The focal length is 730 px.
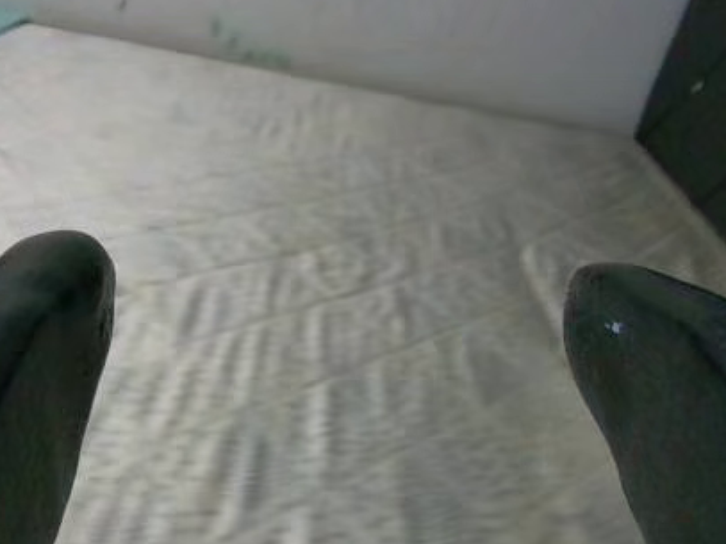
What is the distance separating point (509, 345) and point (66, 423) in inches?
28.46

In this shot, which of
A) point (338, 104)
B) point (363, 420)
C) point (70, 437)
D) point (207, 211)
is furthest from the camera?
point (338, 104)

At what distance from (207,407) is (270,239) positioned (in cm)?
28.6

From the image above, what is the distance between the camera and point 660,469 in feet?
0.277

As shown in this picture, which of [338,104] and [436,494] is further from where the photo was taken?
[338,104]

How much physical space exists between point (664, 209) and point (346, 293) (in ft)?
1.991

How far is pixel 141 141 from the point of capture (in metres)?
0.985

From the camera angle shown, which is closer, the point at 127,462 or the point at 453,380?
the point at 127,462

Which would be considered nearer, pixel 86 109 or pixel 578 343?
pixel 578 343

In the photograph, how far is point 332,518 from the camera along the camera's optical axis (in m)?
0.542

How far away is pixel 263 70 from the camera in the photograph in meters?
1.335

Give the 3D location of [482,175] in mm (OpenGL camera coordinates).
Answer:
(182, 148, -1131)

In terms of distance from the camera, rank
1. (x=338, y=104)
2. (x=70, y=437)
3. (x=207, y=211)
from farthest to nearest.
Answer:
(x=338, y=104), (x=207, y=211), (x=70, y=437)

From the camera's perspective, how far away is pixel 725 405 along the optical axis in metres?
0.074

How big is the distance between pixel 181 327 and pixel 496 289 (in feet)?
1.235

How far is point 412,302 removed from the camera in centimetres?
80.4

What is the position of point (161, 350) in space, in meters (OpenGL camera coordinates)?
(-0.181, -0.071, -0.646)

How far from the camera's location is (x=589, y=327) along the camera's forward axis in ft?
0.331

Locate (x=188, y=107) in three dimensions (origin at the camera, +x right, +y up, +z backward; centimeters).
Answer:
(-27.4, 25.8, -111.8)

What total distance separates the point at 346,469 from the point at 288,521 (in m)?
0.072

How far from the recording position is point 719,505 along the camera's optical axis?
75mm

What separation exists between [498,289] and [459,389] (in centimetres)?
20.0

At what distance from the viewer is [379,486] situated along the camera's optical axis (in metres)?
0.577
